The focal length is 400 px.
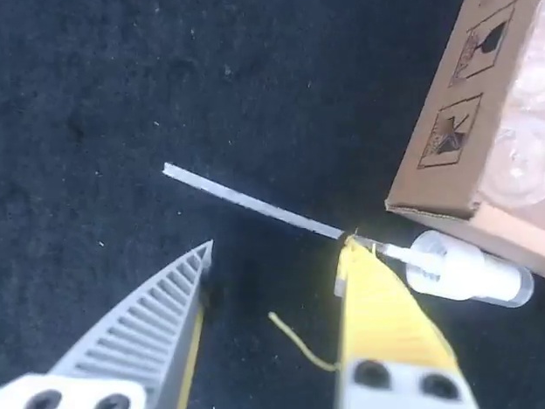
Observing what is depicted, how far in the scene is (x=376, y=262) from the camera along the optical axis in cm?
12.3

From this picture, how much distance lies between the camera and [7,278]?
0.146 metres

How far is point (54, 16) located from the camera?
0.484 ft

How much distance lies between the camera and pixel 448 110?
0.143 meters

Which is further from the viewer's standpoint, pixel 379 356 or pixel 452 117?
pixel 452 117

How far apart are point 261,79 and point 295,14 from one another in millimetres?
30

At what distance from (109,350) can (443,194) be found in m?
0.103

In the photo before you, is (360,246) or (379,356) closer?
(379,356)

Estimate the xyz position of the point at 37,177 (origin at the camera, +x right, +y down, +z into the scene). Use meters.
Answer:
(-0.088, -0.010, 0.147)

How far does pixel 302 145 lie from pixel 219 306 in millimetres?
72

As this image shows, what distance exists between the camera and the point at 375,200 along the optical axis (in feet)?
0.536

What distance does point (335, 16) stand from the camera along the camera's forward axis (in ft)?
0.530

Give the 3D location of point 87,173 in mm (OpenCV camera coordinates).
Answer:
(-70, -12, 149)

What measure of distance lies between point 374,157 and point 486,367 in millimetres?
101

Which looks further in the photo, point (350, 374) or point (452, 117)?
point (452, 117)

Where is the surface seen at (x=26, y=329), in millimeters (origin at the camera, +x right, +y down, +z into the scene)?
(-92, 47, 146)

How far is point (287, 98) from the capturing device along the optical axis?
159 millimetres

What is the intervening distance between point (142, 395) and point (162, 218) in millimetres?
86

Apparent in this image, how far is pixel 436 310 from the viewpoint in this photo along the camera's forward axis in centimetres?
16.7

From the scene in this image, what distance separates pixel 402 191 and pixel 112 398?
120mm

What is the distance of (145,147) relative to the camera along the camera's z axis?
15.2 cm

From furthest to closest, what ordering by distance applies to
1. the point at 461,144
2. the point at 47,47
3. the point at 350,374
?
the point at 47,47 > the point at 461,144 > the point at 350,374

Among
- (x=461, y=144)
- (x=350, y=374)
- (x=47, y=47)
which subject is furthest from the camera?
(x=47, y=47)
